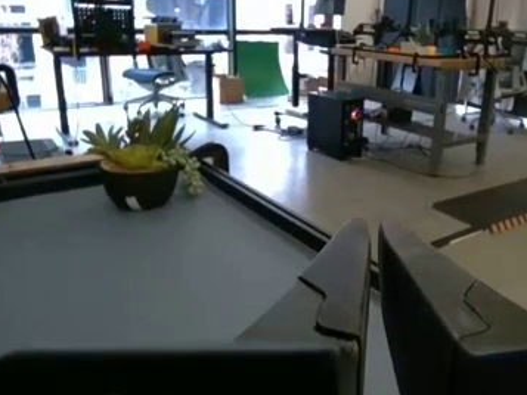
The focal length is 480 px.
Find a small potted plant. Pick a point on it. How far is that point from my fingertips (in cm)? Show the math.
Where the fingertips would meet: at (382, 246), depth ≈ 10.9 cm
Small potted plant: at (143, 152), depth ≈ 60.4 cm
Forward = object depth - fingertip depth = 60.4 - 10.9 = 49.5 cm
Right of the fingertips ≈ -25.2 cm
Down from the fingertips ≈ -3.4 cm
Total distance = √(forward² + right² + down²) = √(49.5² + (-25.2)² + (-3.4)²) = 55.6 cm
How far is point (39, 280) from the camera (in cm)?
41.1
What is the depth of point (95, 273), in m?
0.429
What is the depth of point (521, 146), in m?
4.012
